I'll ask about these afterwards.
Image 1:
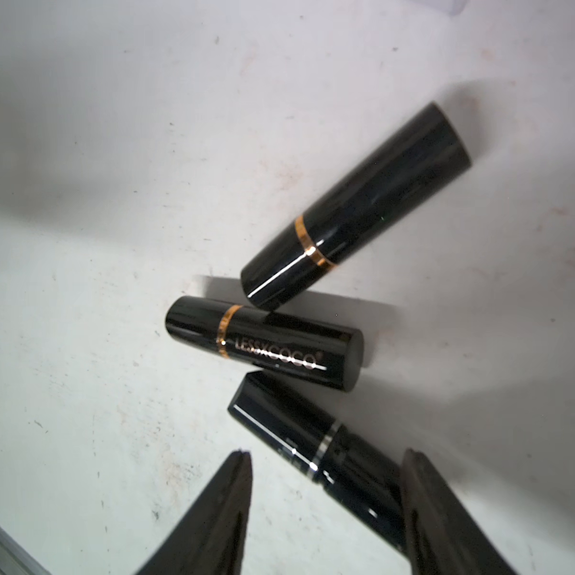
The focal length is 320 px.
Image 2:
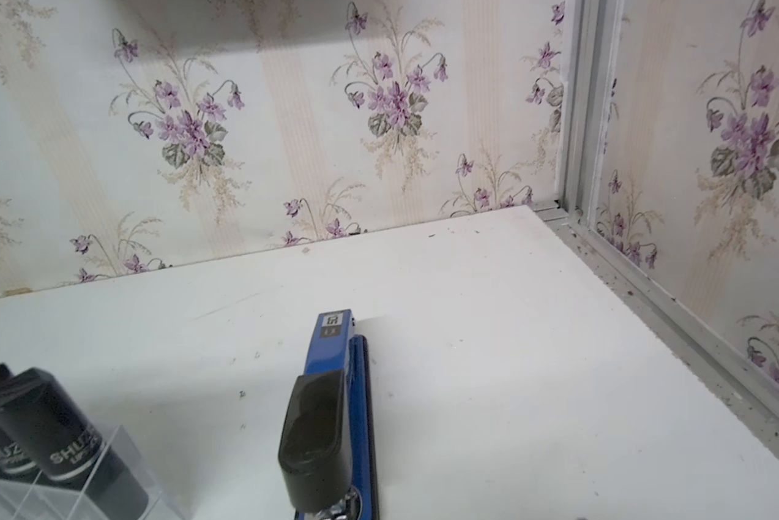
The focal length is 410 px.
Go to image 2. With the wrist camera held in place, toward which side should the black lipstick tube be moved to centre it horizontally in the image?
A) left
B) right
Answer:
B
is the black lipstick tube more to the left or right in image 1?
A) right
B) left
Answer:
A
